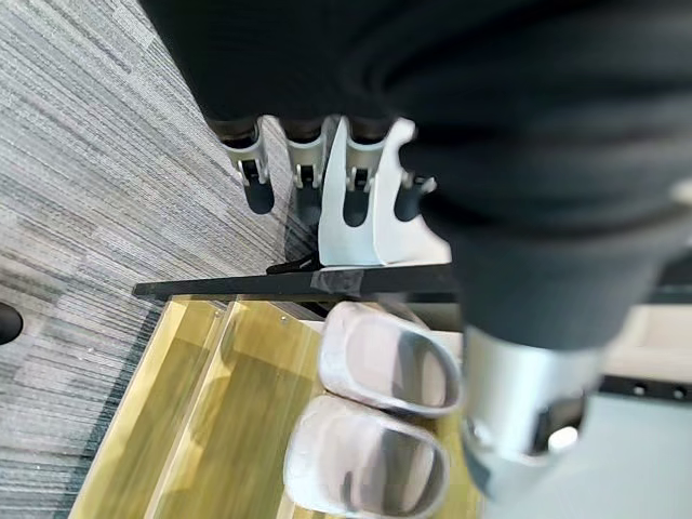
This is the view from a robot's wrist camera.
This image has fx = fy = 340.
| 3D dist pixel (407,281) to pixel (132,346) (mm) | 515 |
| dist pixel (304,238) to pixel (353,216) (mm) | 662 |
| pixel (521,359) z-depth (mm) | 62 |
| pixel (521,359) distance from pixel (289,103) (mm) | 70 |
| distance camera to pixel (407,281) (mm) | 251 |
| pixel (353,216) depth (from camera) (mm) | 171 |
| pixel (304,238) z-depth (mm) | 818 |
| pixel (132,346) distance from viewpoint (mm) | 552 |
